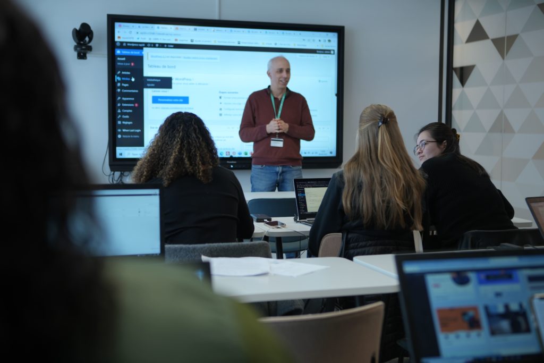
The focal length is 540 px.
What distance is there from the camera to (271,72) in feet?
18.5

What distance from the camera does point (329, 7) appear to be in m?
6.35

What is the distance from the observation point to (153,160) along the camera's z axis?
2.63 metres

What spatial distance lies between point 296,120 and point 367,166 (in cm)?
306

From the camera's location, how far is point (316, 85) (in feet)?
20.4

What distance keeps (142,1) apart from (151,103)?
1.11m

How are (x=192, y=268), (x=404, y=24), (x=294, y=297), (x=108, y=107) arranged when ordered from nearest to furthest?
(x=192, y=268) → (x=294, y=297) → (x=108, y=107) → (x=404, y=24)

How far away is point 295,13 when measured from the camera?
624 cm

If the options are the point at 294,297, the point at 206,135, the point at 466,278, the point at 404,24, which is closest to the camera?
the point at 466,278

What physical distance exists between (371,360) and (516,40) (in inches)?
207

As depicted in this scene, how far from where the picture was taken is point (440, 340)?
1.11 meters

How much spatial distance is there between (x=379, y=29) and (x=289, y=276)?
523 centimetres

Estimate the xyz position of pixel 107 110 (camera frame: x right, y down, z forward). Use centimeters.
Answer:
(-176, -76, 576)

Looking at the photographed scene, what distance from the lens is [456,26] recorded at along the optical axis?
6754mm

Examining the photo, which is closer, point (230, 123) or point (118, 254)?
point (118, 254)

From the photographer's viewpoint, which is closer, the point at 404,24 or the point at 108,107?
the point at 108,107

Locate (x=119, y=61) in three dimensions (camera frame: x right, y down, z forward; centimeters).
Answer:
(-159, -125, 561)

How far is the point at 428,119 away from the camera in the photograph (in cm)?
689

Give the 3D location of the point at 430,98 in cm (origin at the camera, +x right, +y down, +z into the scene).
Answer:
(201, -105, 686)

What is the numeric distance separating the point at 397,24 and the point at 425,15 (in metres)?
0.42

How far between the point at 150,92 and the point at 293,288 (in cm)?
433

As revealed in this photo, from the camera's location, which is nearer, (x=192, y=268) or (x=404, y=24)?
(x=192, y=268)

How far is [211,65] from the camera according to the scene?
5.89 m
